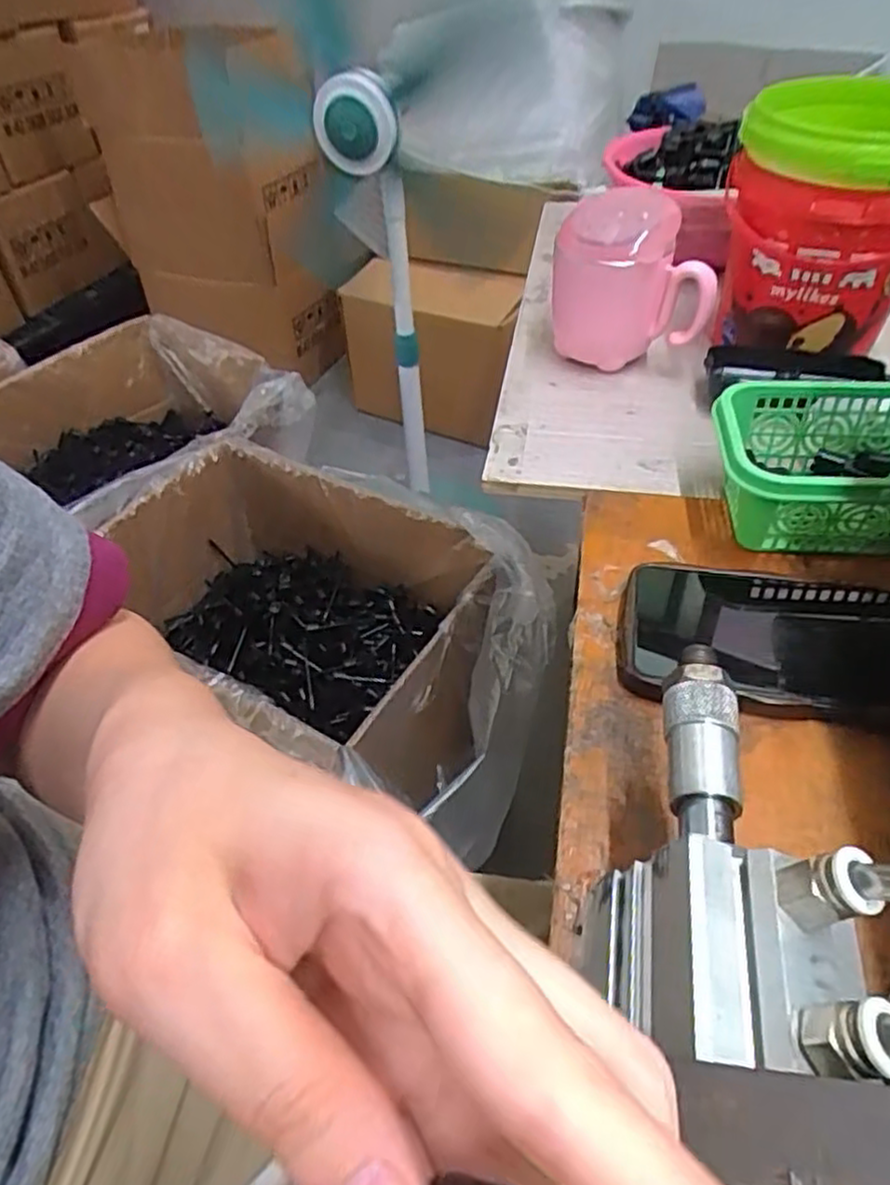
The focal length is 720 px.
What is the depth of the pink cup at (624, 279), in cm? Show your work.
Edges: (617, 187), (617, 372)
Actual span ≈ 12.9 cm
Span in the image = 372 - 187 = 185 px
Depth = focal length × actual span / span in the image = 720 × 12.9 / 185 = 50.2 cm
